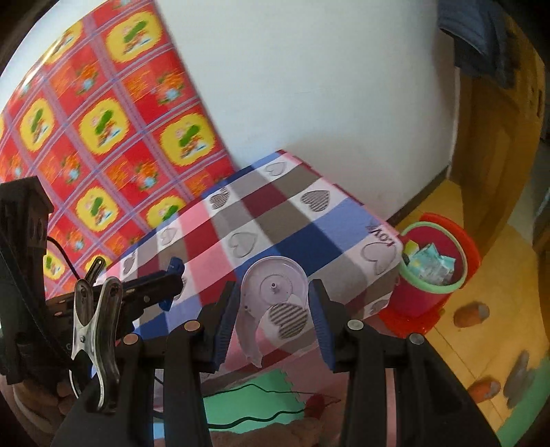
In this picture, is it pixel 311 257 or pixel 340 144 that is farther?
pixel 340 144

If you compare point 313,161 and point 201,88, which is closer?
point 201,88

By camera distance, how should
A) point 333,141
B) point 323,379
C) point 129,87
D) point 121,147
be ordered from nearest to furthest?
point 129,87
point 121,147
point 333,141
point 323,379

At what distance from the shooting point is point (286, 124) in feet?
1.578

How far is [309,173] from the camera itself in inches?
15.75

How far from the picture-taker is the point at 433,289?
0.387 meters

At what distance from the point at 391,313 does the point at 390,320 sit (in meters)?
0.025

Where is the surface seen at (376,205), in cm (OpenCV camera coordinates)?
(45.4, -11.5, 87.7)

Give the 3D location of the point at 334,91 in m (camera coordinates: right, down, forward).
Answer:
(0.162, -0.378, 0.471)

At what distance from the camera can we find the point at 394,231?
0.262 metres

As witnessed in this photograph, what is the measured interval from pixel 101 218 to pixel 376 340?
57.4 centimetres

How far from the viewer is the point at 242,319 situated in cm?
12.0

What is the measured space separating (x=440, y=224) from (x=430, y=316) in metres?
0.312

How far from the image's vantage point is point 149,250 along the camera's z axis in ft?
1.402

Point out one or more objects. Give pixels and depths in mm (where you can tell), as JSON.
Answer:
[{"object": "wooden floor", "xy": [481, 344]}, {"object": "pale plastic disc", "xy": [272, 292], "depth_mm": 126}, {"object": "checked bed", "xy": [275, 220], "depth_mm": 350}]

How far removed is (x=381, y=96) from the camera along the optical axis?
53.4cm

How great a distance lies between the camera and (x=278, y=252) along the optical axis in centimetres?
30.5

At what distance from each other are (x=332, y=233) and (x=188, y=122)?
1.178 ft
